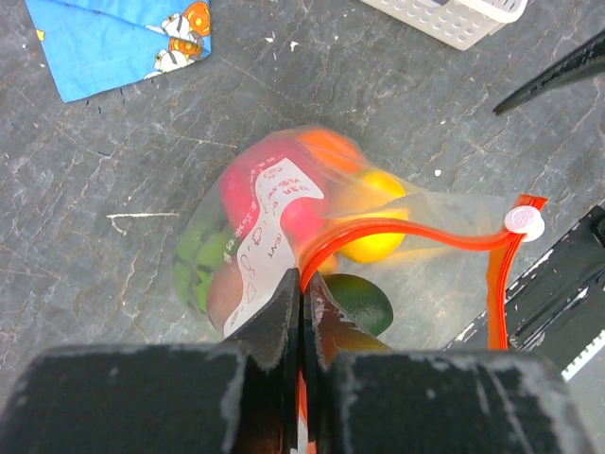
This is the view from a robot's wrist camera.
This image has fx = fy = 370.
> Need to know if the spot at pixel (293, 300) is further from the camera than the spot at pixel (572, 270).
(A) No
(B) Yes
A
> At what distance from the camera does the spot at pixel (144, 52) appear?
(A) 15 centimeters
(B) 57 centimeters
(C) 36 centimeters
(D) 23 centimeters
C
> How far apart, point to point, are the spot at pixel (197, 154) and the spot at pixel (144, 52)?
(A) 7 centimeters
(B) 19 centimeters
(C) 33 centimeters
(D) 11 centimeters
D
> Range to the spot at pixel (410, 185)?
(A) 21 centimeters
(B) 39 centimeters
B
